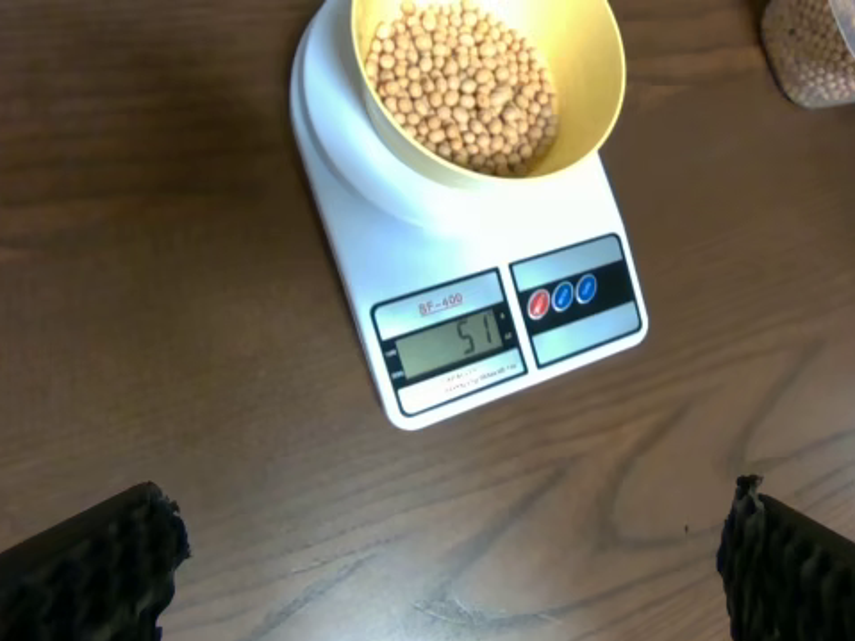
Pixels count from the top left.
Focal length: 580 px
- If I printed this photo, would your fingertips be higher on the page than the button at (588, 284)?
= no
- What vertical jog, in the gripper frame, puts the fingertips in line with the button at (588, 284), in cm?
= 4.4 down
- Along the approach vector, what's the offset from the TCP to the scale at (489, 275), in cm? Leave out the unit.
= 19.5
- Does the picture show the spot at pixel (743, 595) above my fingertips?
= no
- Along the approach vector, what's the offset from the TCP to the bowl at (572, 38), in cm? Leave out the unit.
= 23.1
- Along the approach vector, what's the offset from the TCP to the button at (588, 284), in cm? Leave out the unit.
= 21.1
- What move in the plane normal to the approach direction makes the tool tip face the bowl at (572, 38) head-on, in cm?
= 5.4 to the right, 7.3 up
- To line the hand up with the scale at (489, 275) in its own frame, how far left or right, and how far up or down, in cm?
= 1.6 to the right, 3.3 down
